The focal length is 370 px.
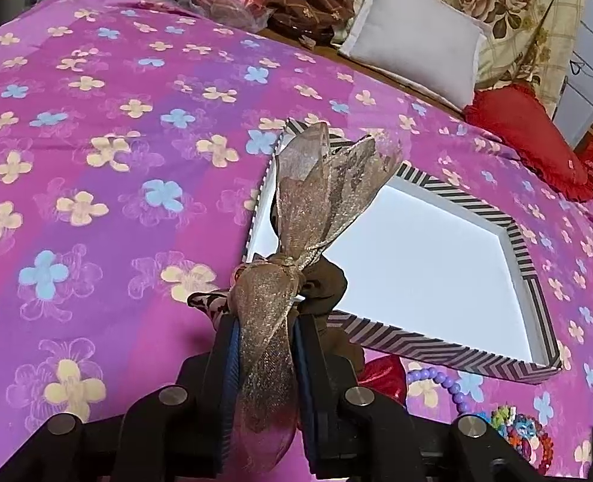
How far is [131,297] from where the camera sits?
233mm

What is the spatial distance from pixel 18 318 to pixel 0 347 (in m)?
0.03

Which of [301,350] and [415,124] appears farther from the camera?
[415,124]

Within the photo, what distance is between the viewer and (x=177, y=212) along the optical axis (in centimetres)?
29.7

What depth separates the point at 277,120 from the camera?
1.484 ft

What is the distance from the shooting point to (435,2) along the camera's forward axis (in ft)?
2.85

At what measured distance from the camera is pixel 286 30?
0.82 m

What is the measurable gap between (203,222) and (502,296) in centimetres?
33.4

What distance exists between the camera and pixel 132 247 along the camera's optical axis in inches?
10.19

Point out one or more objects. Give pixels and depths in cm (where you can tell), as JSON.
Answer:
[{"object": "striped box", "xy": [450, 349], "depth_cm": 25.8}, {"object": "pink flowered sheet", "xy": [31, 188], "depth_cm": 25.3}, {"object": "gold mesh ribbon bow", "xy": [270, 308]}]

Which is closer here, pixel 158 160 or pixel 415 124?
pixel 158 160

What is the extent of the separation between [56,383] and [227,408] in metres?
0.17

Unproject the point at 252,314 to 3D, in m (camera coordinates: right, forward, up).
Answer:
(-0.013, 0.110, -0.022)

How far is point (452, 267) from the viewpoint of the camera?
1.228 feet

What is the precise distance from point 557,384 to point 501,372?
0.12m

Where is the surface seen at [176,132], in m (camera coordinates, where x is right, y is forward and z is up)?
(-0.126, 0.363, 0.115)

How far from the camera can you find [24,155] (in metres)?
0.27

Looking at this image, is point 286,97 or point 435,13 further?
point 435,13
